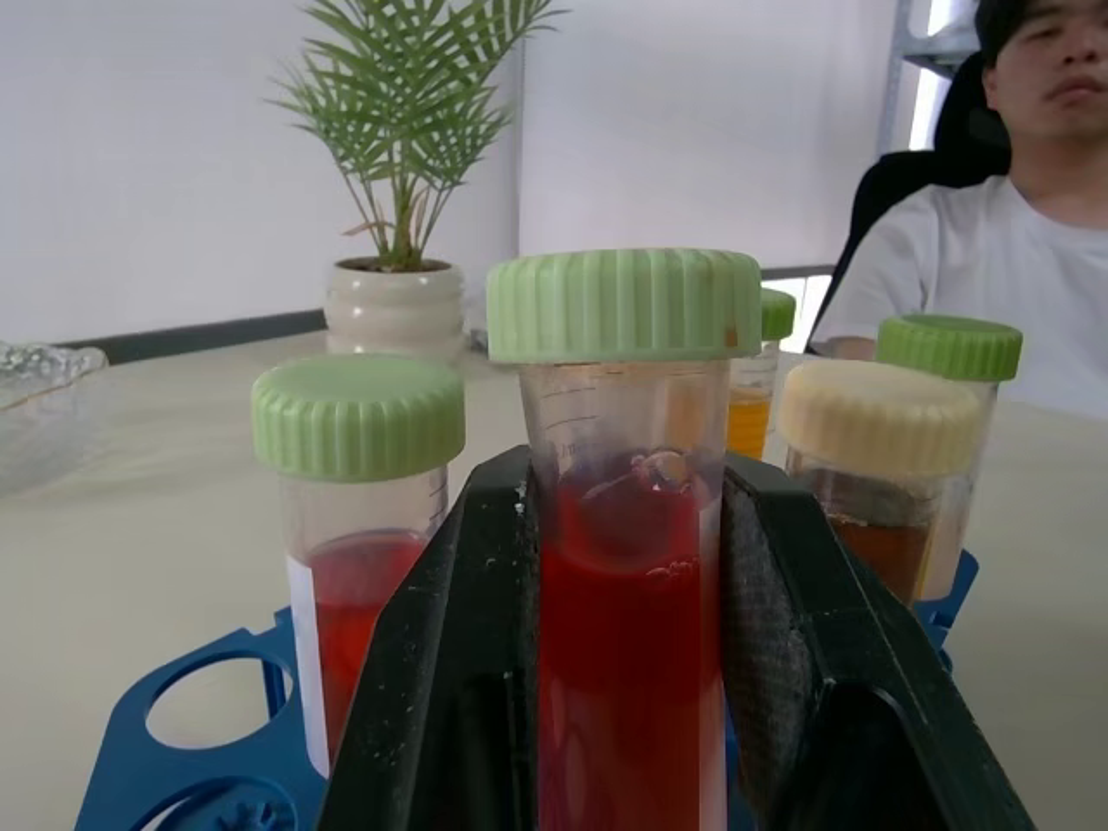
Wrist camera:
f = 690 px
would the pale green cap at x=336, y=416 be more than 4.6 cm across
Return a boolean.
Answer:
false
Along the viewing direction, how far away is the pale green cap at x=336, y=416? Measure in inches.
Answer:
~4.1 in
